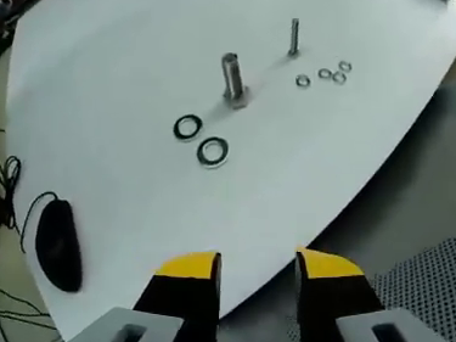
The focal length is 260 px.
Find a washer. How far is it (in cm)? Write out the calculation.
Pixel: (207, 141)
Edge pixels: (197, 152), (228, 152)
Size in the image = 228 − 197 = 31 px
True size ≈ 3.4 cm
Distance from the camera = focal length × true size ÷ size in the image = 260 × 3.4 ÷ 31 = 28.5 cm
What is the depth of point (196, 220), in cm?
24.2
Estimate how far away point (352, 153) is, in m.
0.264
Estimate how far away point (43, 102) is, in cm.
34.2
